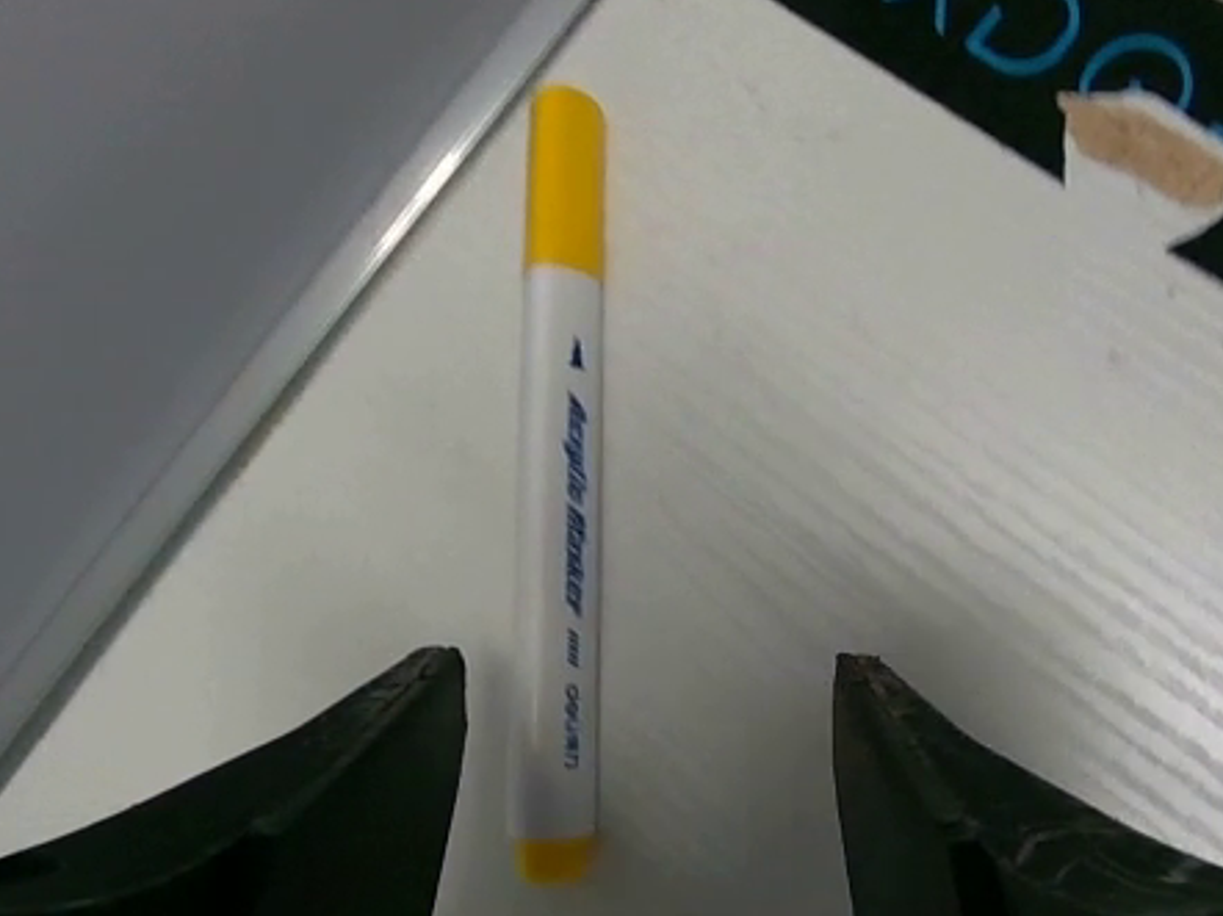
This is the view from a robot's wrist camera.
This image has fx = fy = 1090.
From where the picture was taken, the yellow cap at (565, 197) is about 17.3 cm away.
Along the camera's viewing axis, the black logo sticker is 16.2 cm out.
Edge to edge, the yellow cap at (565, 197) spans 1.2 cm.
A string stretched from the yellow cap at (565, 197) to the black logo sticker at (1080, 53) would measure 8.1 cm.
